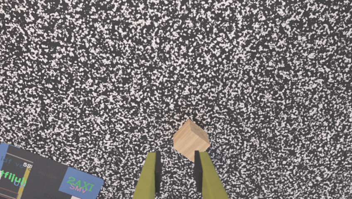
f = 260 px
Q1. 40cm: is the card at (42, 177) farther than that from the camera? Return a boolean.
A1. false

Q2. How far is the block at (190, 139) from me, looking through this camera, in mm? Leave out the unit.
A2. 188

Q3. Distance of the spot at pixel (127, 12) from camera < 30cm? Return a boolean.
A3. true

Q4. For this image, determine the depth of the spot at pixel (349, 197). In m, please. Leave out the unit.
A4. 0.236

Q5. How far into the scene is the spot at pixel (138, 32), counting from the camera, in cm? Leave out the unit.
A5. 17.8

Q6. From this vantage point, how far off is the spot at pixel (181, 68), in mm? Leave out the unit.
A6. 188

